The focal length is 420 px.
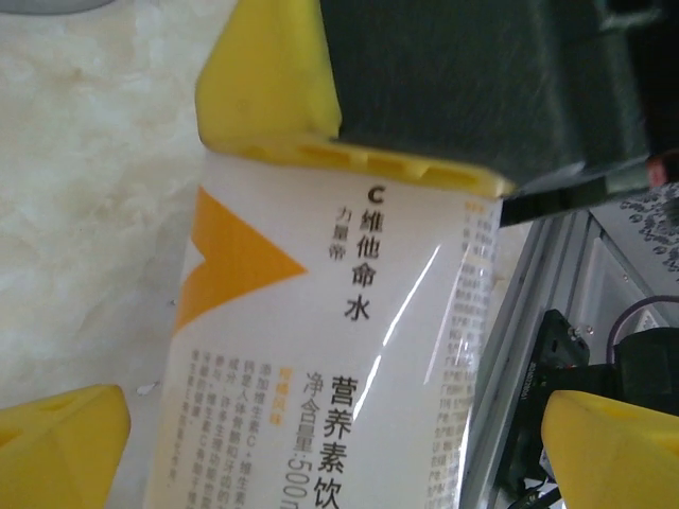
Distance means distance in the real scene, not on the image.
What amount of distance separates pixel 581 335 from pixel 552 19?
0.486 meters

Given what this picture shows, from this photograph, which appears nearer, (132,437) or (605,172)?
(605,172)

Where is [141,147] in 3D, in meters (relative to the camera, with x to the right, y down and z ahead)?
(-0.120, -0.069, 0.262)

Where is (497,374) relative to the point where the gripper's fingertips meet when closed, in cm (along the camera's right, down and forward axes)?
(14.9, 7.2, 28.3)

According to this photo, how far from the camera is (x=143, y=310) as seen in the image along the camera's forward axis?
232mm

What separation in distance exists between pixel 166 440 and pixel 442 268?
6.1cm

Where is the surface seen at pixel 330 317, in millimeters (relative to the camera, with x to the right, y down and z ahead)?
(0, 10, 72)

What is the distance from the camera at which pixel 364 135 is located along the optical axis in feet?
0.206

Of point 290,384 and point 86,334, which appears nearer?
point 290,384

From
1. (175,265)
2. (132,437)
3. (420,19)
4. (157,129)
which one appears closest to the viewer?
(420,19)

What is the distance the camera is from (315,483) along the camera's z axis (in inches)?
2.72

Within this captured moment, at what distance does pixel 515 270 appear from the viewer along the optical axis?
0.442 m

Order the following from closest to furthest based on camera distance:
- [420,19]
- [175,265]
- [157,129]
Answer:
[420,19]
[175,265]
[157,129]

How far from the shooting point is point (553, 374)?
379mm

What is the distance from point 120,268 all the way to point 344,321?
201mm

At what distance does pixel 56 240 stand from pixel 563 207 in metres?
0.235

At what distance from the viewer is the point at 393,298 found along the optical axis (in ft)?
0.241

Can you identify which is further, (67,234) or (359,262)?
(67,234)

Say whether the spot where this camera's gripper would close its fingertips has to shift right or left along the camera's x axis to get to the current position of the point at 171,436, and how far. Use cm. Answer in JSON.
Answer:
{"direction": "left", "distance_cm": 3.1}

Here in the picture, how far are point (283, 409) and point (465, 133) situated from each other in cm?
5.3

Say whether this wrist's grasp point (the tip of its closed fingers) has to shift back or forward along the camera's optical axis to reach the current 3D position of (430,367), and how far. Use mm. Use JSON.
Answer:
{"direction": "back", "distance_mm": 19}

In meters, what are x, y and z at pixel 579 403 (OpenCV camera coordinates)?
(0.049, 0.029, 0.083)

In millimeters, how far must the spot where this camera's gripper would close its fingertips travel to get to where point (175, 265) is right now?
185

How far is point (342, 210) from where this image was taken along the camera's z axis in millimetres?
74

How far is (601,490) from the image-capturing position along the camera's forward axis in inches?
2.97

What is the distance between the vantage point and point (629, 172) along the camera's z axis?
0.250 ft

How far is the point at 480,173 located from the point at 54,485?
8.9 cm
